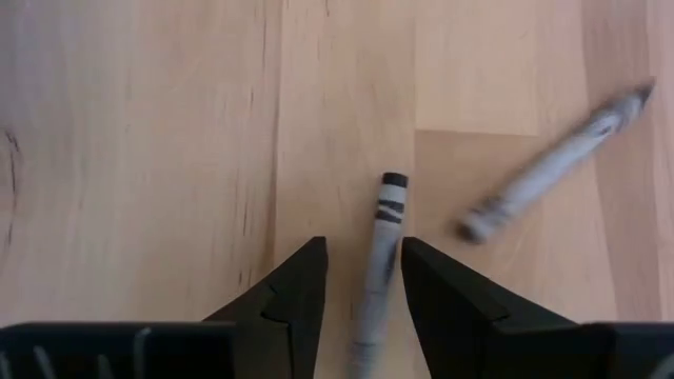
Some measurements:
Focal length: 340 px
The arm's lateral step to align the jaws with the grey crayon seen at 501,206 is 4.4 centimeters to the right.
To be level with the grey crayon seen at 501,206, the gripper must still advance 0.7 centimeters.
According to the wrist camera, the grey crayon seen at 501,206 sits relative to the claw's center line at 1.2 centimeters up.
